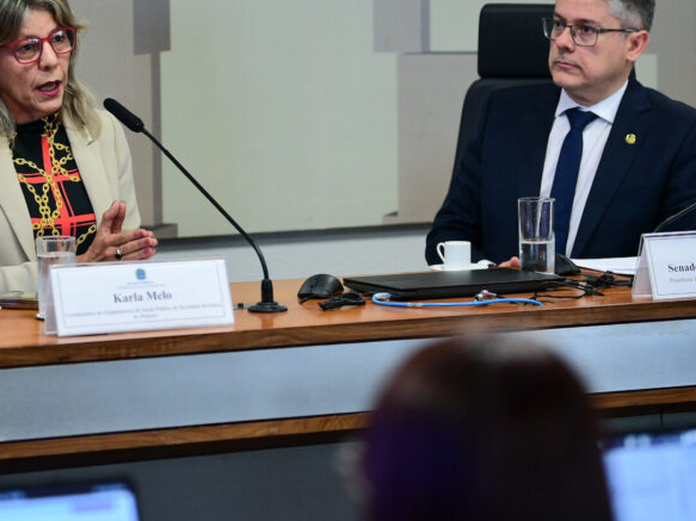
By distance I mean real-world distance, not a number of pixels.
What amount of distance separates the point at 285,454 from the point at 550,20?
204cm

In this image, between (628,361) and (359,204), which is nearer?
(628,361)

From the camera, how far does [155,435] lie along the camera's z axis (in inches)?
156

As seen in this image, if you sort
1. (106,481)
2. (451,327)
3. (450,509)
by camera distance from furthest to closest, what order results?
(451,327) → (106,481) → (450,509)

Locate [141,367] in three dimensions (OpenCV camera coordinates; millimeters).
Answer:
(-304, 158, 3936)

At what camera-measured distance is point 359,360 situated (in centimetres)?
416

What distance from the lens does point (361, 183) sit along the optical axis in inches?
305

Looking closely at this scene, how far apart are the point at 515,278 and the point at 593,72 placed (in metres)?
1.19

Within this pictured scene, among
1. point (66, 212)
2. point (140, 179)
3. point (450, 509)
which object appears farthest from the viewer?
point (140, 179)

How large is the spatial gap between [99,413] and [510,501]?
8.46ft

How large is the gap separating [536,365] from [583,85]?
447 cm

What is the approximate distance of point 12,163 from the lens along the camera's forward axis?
222 inches

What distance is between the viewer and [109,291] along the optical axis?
401 centimetres

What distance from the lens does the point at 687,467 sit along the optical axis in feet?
8.13

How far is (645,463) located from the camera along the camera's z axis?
2447 mm

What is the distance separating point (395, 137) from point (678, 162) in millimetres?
2032

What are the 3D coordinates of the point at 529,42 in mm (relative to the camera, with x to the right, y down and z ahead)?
(451, -543, 6656)

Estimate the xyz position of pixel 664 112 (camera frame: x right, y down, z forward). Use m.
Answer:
(0.70, -0.33, 5.90)

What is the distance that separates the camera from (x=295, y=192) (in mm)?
7630

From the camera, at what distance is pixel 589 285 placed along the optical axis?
185 inches

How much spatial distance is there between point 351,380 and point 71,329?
0.48m
